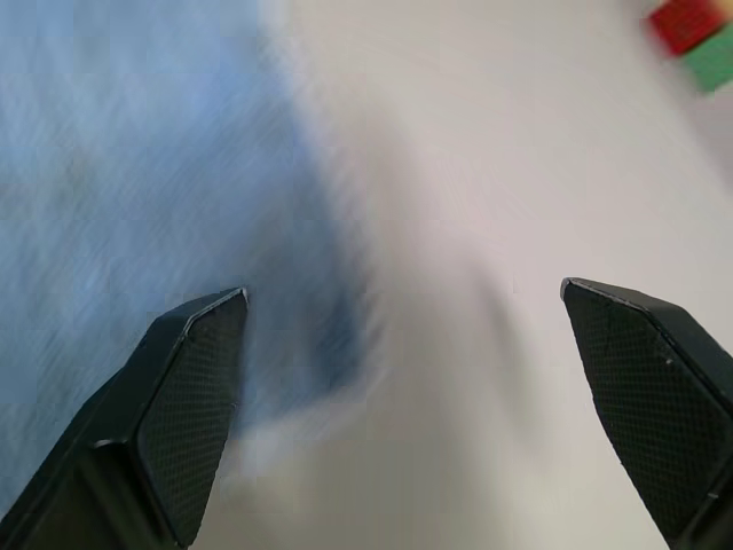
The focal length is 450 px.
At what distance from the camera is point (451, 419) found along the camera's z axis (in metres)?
0.13

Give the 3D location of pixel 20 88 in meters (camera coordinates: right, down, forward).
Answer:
(-0.080, -0.044, 0.106)

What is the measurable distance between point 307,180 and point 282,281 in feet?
0.11

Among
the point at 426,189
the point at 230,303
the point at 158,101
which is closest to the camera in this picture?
the point at 230,303

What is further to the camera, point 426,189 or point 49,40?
point 426,189

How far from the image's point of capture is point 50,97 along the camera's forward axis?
0.11 m

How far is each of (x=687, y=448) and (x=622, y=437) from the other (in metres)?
0.02

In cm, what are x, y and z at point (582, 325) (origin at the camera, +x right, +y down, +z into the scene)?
(4.5, 1.0, 9.2)

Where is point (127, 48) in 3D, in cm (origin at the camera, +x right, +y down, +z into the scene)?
(-6.3, -6.2, 12.2)

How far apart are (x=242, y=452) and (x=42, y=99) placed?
95 millimetres

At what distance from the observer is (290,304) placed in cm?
11.4

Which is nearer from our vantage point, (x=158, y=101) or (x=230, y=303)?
(x=230, y=303)

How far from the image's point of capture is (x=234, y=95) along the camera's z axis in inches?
5.19

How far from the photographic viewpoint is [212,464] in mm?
76

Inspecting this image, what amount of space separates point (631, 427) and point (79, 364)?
0.10m

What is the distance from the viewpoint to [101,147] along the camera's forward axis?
109mm

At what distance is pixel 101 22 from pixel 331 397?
117 mm

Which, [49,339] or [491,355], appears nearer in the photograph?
[49,339]

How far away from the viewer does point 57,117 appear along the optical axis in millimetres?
107

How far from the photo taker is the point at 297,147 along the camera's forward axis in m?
0.14

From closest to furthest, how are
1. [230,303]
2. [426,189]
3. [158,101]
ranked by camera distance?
[230,303], [158,101], [426,189]

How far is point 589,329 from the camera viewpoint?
0.09 m

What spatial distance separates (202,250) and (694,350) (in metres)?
0.10
